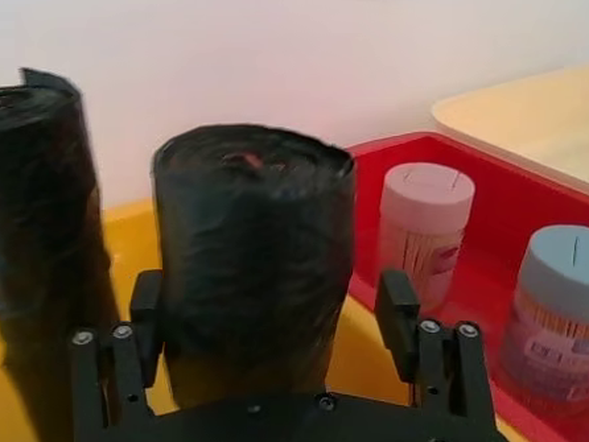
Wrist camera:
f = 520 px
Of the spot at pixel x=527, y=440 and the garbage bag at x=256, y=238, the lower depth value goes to the garbage bag at x=256, y=238.
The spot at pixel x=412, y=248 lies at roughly 30 centimetres from the camera.
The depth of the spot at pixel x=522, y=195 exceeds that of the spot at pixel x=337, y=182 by 23 centimetres.
